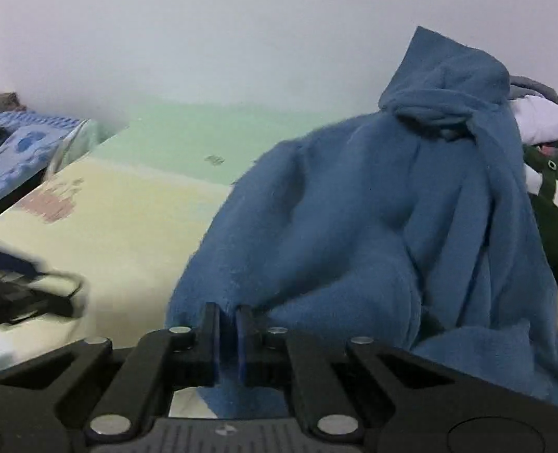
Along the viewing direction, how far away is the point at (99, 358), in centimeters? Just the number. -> 7.7
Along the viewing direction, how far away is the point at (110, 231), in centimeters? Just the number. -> 46.0
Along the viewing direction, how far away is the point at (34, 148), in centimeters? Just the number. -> 72.6
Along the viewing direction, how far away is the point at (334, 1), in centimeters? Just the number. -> 49.4
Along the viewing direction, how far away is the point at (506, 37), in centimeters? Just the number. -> 41.1
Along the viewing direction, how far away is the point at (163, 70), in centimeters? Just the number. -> 69.7
